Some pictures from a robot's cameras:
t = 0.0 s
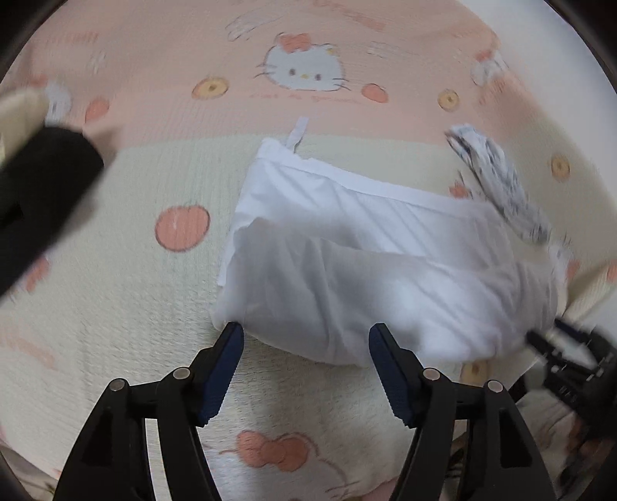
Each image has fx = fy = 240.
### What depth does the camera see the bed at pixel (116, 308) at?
13.9 cm

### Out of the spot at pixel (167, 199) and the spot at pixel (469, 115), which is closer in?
The spot at pixel (167, 199)

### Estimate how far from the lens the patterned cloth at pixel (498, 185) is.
29.1 cm

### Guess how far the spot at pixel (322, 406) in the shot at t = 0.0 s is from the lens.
14.0 cm

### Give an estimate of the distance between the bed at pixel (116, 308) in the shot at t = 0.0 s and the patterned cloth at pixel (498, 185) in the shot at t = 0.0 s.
52.8 cm

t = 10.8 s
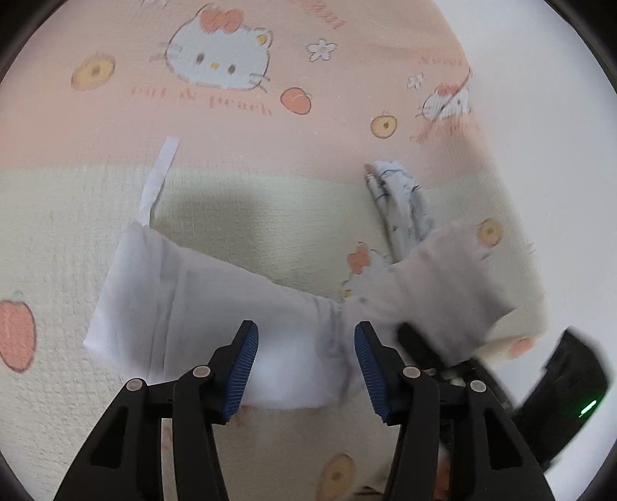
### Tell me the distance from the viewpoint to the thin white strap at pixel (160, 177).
18.3 cm

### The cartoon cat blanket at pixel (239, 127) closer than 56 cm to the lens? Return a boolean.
True

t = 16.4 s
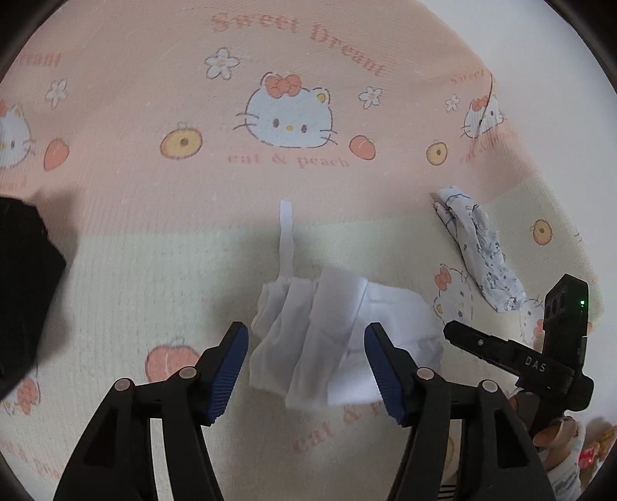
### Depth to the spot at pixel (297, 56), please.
29.8 cm

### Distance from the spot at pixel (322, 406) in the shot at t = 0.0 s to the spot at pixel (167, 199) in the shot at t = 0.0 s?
22.2 cm

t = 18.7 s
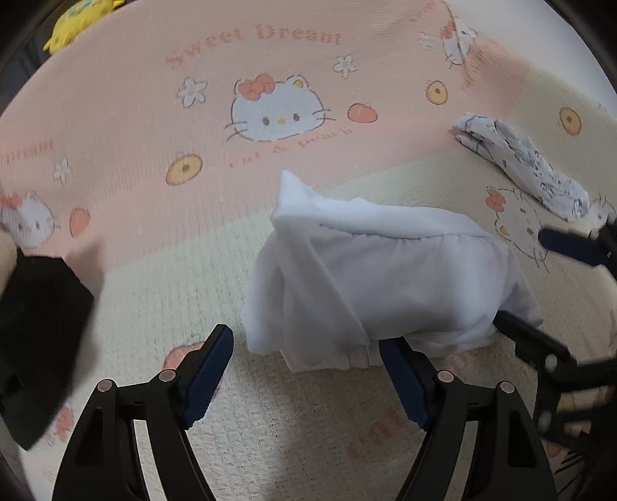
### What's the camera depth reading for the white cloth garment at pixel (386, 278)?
9.2 cm

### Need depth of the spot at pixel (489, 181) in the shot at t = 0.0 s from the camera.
30.1 cm

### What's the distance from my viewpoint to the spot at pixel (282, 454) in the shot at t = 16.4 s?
15.0 cm

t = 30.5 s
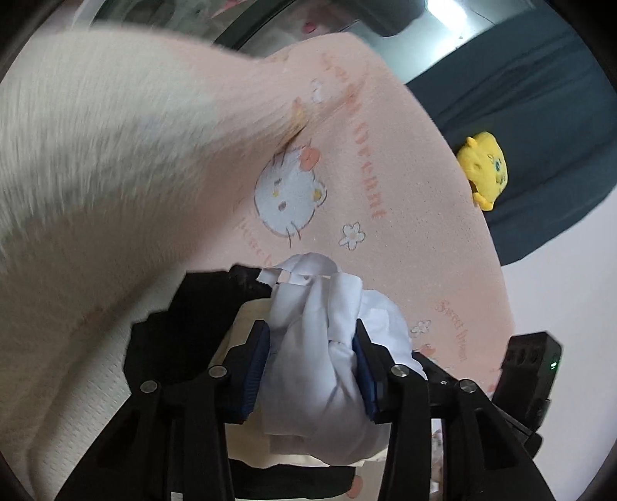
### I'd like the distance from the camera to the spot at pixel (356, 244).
46.3 cm

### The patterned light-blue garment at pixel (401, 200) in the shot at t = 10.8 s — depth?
38.2 cm

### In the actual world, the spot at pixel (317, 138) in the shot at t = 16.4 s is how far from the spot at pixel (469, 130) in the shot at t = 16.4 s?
41.7 cm

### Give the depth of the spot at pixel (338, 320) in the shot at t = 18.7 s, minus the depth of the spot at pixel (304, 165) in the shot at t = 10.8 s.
-22.6 cm

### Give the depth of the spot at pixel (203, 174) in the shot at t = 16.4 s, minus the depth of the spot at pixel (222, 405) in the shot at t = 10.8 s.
22.3 cm

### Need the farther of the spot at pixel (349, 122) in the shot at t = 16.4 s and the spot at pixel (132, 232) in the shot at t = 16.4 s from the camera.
The spot at pixel (349, 122) in the shot at t = 16.4 s

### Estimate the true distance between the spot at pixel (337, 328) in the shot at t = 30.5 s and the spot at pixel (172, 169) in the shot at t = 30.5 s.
10.6 cm

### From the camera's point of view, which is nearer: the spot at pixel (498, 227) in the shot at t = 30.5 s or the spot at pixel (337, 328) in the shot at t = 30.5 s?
The spot at pixel (337, 328) in the shot at t = 30.5 s

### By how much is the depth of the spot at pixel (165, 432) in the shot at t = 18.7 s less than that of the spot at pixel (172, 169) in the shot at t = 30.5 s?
4.5 cm

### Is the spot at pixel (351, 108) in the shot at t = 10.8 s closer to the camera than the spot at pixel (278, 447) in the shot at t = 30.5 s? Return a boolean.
False

